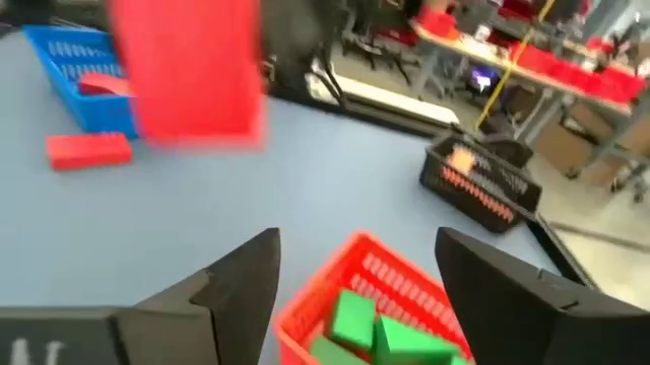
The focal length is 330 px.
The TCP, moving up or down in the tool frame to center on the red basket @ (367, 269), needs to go 10.1 centimetres down.
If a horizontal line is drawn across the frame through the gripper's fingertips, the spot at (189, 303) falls below it.
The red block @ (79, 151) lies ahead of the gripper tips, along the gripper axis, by 18.7 centimetres.
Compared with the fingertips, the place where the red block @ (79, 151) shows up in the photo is higher.
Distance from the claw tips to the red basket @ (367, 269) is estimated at 16.4 centimetres.
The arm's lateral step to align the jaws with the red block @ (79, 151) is 23.2 centimetres to the left.
